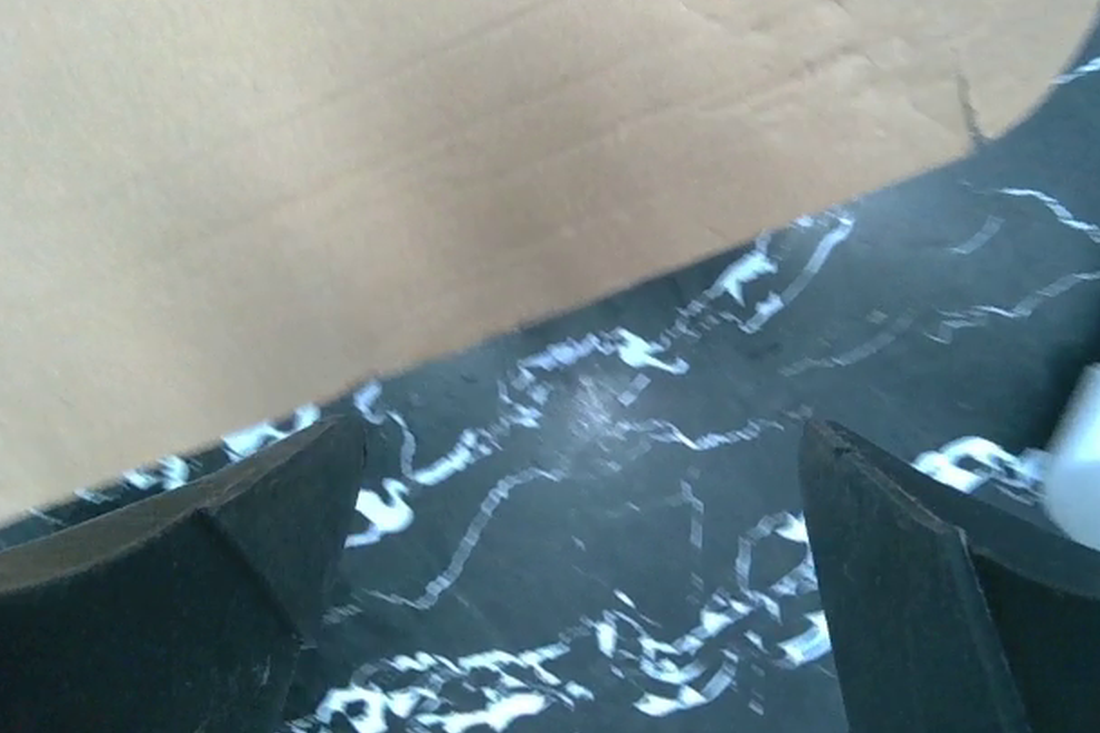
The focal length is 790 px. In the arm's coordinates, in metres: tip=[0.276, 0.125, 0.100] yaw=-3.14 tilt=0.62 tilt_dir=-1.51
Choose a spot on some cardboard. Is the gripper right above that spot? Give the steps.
Cardboard: at (281, 140)
Going straight down, the gripper lands at: (598, 328)
Gap right in the picture ≈ -0.062 m
Gap up in the picture ≈ 0.054 m
Picture right, in the arm's axes = (cos(yaw), sin(yaw)) = (cos(-3.14), sin(-3.14)) = (-1.000, -0.002)
Picture up, in the arm's axes = (-sin(yaw), cos(yaw)) = (0.002, -1.000)
Move = gap right * picture right + gap up * picture up = -0.062 * (-1.000, -0.002) + 0.054 * (0.002, -1.000) = (0.062, -0.054) m
Goal = tip + move = (0.276, 0.125) + (0.062, -0.054) = (0.338, 0.071) m
Distance to move = sqrt(0.062^2 + (-0.054)^2) = 0.082 m
Lined up (within 0.02 m)? 0.082 >= 0.02, so no
